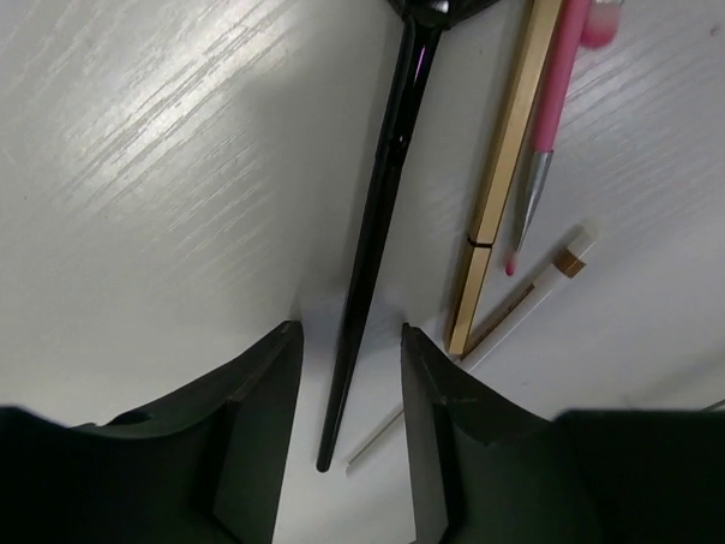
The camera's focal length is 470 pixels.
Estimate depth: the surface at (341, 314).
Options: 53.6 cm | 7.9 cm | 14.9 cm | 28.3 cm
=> 14.9 cm
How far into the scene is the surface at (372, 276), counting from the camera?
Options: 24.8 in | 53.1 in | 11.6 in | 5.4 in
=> 5.4 in
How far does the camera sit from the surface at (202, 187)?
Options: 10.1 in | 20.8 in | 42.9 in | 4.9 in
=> 4.9 in
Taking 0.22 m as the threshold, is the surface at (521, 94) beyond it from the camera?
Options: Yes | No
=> No
